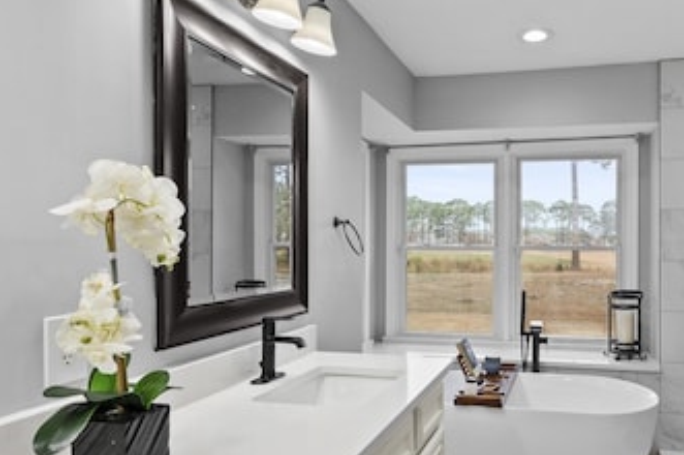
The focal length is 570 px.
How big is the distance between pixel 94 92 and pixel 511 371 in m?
2.51

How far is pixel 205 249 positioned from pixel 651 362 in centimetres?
274

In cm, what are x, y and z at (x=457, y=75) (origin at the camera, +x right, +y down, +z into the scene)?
(75, -95, 361)

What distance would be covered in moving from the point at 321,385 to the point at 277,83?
3.34 ft

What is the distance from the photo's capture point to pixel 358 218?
9.11 ft

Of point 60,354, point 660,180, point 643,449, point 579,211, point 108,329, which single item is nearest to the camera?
point 108,329

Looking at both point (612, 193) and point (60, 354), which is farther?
point (612, 193)

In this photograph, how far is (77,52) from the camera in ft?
4.42

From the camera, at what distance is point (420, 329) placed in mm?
4098

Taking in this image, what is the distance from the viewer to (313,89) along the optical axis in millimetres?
2335

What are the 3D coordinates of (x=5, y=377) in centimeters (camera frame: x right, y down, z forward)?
(-59, 28, 114)

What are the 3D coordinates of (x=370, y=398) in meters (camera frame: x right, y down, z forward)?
(0.09, 0.48, 1.57)

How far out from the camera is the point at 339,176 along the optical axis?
2.57 m

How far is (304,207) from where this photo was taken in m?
2.20

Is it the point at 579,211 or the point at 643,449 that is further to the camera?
the point at 579,211

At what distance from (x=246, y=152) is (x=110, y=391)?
998mm

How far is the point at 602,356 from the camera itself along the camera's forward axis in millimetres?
3291

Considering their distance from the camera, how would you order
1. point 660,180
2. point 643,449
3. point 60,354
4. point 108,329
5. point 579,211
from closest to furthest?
point 108,329 → point 60,354 → point 643,449 → point 660,180 → point 579,211

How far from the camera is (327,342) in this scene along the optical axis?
7.80 ft

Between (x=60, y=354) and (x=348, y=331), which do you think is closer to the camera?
(x=60, y=354)

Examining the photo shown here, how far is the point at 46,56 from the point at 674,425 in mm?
3333

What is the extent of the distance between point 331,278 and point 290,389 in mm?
799

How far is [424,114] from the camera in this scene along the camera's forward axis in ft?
12.1
